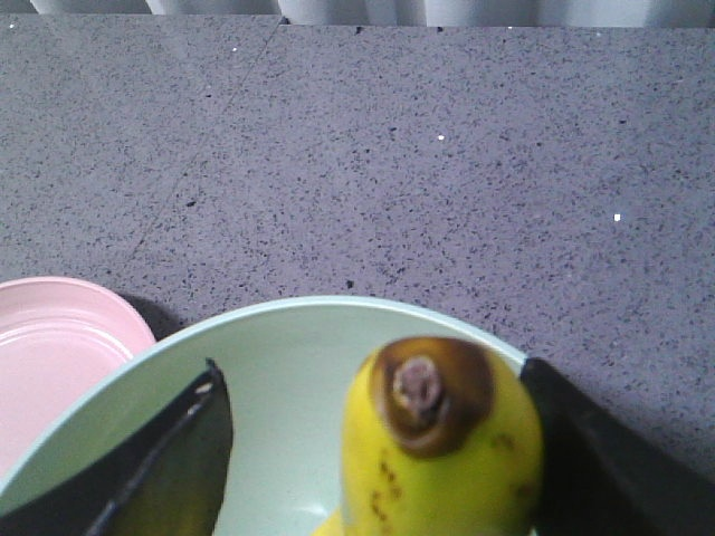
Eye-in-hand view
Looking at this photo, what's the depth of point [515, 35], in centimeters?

39.6

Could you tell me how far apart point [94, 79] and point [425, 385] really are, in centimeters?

49.1

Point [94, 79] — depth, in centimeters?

47.3

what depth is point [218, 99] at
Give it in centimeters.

42.1

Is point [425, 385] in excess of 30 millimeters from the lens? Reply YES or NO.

YES

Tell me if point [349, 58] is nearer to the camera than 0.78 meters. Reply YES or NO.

YES

